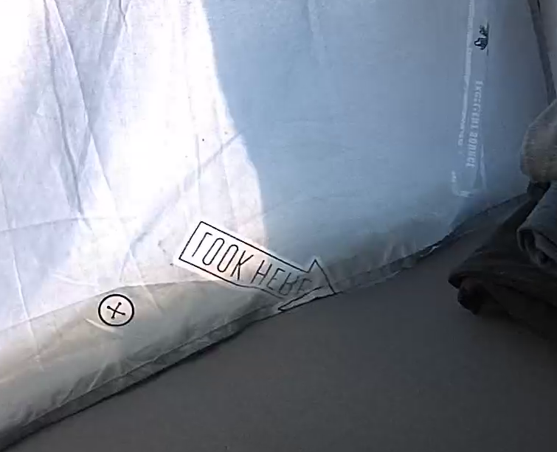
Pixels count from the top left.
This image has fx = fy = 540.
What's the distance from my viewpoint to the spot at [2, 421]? Roughly 14.9 inches.
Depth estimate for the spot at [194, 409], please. Roughly 14.6 inches.
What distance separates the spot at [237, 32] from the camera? Roughly 16.5 inches.
